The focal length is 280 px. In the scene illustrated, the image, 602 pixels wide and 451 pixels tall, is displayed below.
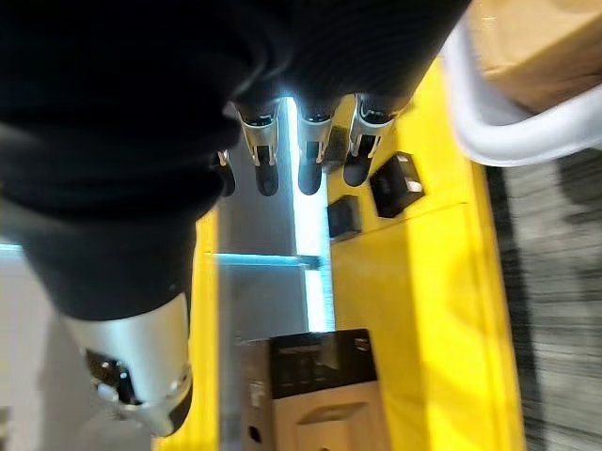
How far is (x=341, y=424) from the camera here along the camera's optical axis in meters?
0.56

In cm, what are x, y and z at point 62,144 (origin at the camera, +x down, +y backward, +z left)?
(-1.5, -4.5, 3.7)

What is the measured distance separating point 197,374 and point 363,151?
32.1cm

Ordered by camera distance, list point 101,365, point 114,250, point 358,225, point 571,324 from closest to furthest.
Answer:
point 114,250 → point 101,365 → point 571,324 → point 358,225

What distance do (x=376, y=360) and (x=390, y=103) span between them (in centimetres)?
62.1

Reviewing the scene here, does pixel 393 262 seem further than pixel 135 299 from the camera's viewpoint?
Yes

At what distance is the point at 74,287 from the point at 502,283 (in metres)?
0.68

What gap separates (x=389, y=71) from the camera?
6.7 centimetres

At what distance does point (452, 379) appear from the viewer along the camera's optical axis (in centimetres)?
47.5

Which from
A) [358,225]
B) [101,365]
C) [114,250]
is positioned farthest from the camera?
[358,225]

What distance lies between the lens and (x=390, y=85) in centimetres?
7.2

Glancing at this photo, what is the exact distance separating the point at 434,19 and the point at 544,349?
0.65 meters

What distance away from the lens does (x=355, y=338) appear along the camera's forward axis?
0.64 meters

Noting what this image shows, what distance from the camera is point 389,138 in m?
0.61

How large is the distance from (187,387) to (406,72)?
0.414 feet

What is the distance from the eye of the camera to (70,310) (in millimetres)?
70

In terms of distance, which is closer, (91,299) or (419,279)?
(91,299)

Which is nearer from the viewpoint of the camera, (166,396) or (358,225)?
(166,396)

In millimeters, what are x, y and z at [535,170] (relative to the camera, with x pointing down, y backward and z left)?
(-121, -524, -450)

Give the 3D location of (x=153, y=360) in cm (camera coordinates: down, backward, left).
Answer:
(4.0, -9.0, 4.4)

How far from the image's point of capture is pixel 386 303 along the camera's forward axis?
59.4 cm

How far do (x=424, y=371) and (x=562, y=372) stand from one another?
0.710 ft

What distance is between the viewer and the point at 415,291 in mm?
539
